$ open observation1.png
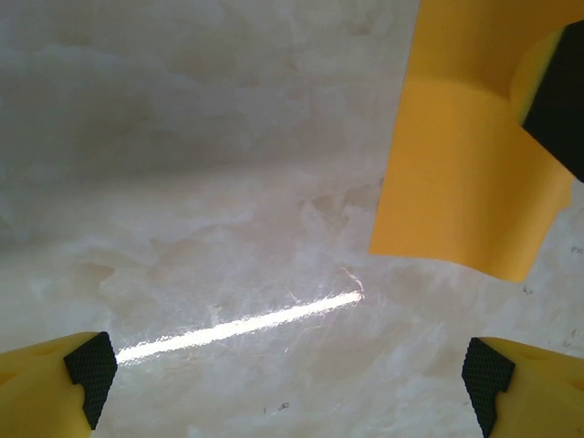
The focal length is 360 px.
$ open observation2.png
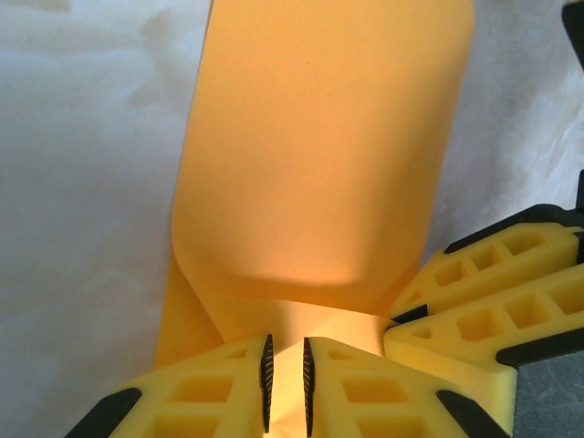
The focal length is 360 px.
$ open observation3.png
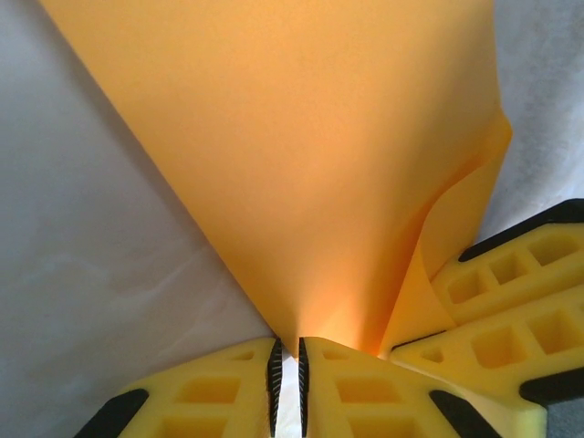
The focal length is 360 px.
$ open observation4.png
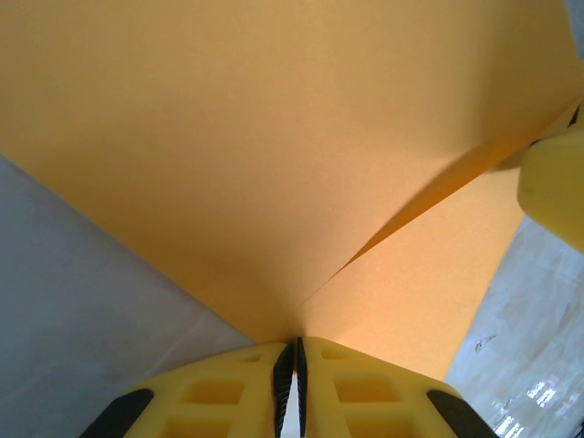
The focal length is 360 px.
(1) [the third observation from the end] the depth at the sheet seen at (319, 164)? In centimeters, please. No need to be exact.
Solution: 10
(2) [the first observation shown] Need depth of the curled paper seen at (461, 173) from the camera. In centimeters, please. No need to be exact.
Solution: 19
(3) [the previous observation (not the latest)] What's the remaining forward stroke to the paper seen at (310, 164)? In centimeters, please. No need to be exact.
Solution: 1
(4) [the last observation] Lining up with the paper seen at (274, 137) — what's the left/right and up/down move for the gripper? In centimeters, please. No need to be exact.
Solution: left by 0 / up by 6
